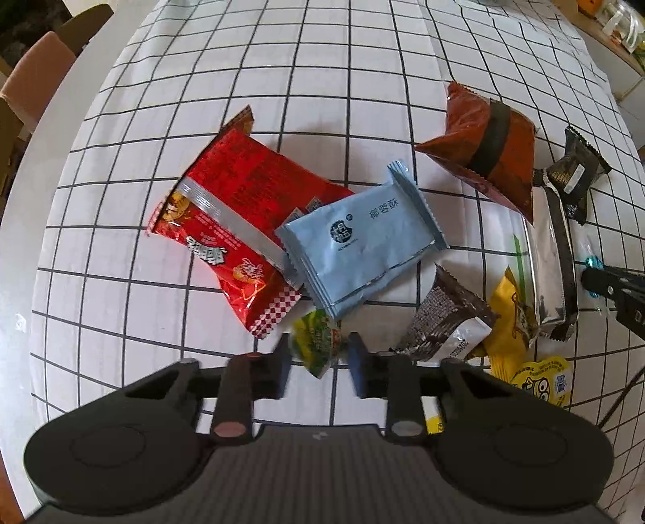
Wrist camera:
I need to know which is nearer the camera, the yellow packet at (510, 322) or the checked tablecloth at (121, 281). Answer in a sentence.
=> Depth-wise, of the yellow packet at (510, 322) and the checked tablecloth at (121, 281), the nearer is the yellow packet.
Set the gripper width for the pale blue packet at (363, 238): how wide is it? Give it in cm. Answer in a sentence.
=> The true width of the pale blue packet at (363, 238) is 5.3 cm.
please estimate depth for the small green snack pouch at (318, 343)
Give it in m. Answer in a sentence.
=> Seen from the camera, the small green snack pouch at (318, 343) lies at a depth of 0.140 m.
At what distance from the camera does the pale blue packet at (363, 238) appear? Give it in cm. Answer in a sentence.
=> Looking through the camera, the pale blue packet at (363, 238) is about 15.7 cm away.
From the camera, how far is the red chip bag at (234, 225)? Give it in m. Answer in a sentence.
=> Relative to the camera, the red chip bag at (234, 225) sits at a depth of 0.151 m.
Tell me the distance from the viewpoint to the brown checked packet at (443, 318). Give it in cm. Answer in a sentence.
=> The brown checked packet at (443, 318) appears at a camera distance of 14.0 cm.
